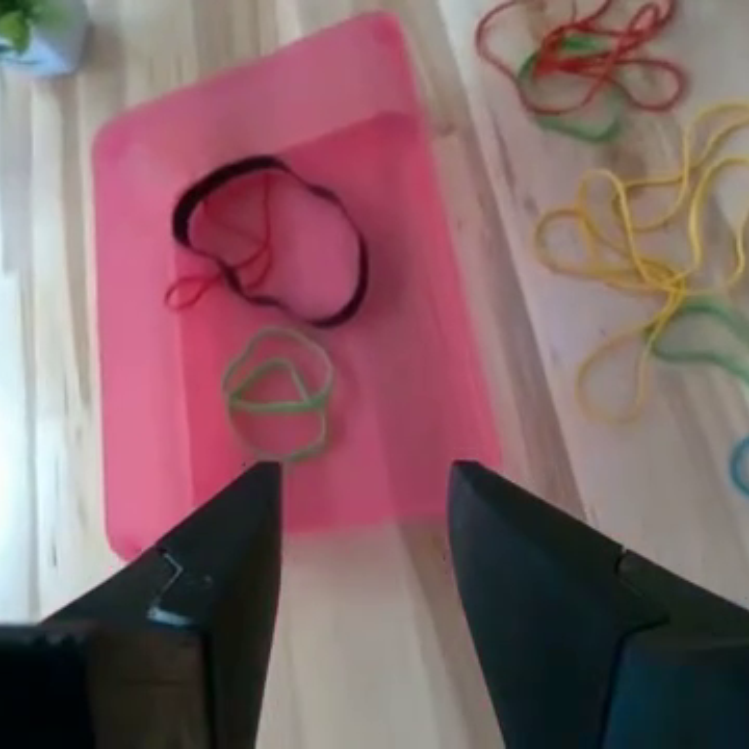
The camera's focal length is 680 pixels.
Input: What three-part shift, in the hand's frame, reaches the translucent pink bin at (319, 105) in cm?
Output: Left by 1.0 cm, up by 7.3 cm and forward by 33.4 cm
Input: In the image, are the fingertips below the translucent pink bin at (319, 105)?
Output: Yes
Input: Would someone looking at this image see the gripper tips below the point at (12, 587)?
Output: No
